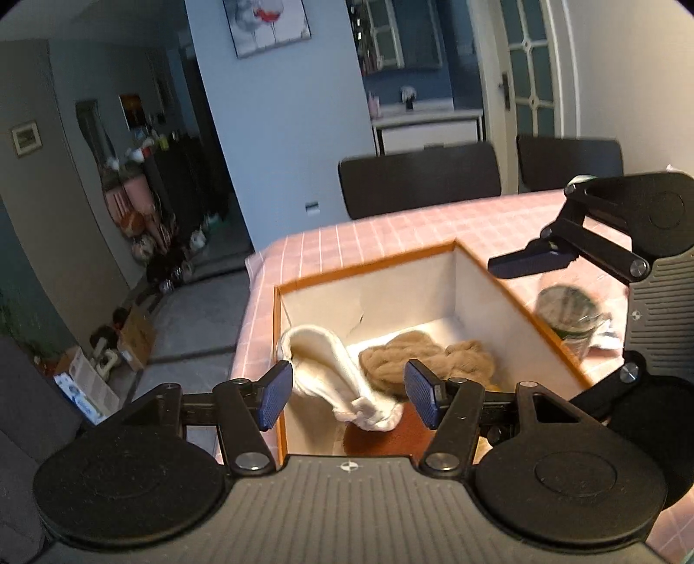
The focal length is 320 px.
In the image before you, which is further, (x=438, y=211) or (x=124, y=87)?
(x=124, y=87)

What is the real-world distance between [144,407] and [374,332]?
33.6cm

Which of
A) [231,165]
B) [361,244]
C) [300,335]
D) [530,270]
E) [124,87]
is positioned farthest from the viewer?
[124,87]

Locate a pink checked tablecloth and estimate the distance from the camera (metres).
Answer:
(391, 230), 0.667 metres

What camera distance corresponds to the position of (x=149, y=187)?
92.19 inches

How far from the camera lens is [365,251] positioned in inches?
24.21

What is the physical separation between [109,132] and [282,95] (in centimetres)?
175.7

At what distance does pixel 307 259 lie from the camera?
630 mm

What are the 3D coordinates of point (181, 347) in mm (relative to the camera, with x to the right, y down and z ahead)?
(-962, 320, 1617)

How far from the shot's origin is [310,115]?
1.702 meters

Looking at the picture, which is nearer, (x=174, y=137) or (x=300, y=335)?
(x=300, y=335)

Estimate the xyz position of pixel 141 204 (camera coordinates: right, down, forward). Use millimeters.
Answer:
(-1777, -722, 2224)

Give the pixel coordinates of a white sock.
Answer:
(330, 373)

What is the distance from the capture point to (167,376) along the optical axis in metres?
1.443

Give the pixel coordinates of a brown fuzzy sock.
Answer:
(419, 354)

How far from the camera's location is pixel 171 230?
8.166 feet

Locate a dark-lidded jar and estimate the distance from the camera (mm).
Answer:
(568,313), 207 mm

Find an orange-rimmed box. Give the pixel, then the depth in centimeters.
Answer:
(365,265), 35.1 centimeters

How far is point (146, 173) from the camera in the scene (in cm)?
228.5

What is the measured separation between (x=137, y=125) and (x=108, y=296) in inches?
71.56

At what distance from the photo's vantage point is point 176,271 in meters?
2.275

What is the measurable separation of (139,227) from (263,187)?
1.225m
